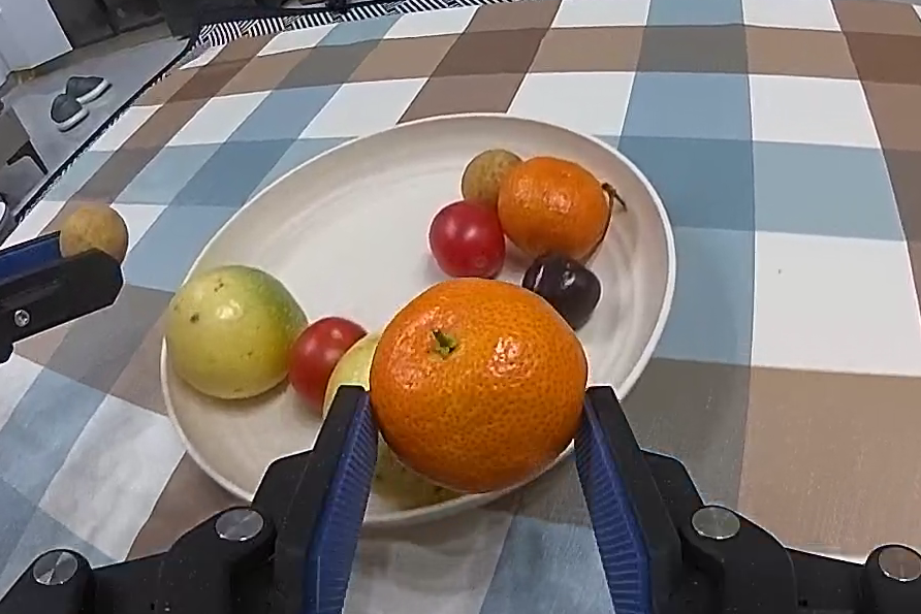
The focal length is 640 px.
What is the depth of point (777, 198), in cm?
28.7
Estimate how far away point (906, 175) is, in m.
0.28
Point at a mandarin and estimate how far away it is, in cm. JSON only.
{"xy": [477, 382], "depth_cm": 11.8}
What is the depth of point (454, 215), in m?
0.28
